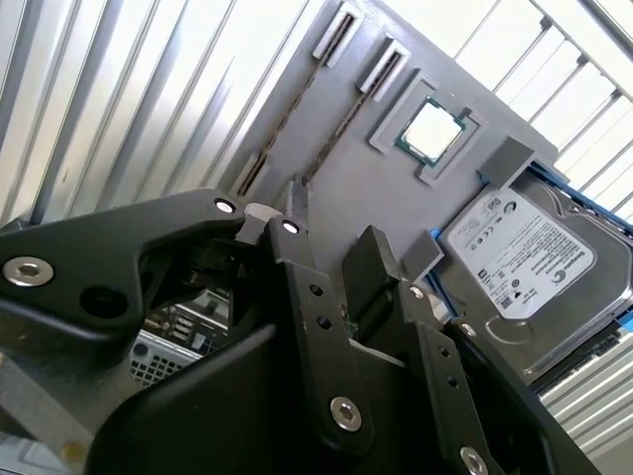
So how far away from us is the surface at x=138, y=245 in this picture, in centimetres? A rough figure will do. 8 centimetres.
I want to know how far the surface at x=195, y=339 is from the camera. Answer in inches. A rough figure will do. 13 inches.
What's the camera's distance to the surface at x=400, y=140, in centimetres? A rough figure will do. 27 centimetres.
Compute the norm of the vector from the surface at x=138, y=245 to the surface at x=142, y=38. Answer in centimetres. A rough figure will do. 23 centimetres.
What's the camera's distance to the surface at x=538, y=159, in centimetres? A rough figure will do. 26 centimetres.
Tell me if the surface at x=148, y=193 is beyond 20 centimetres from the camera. Yes.
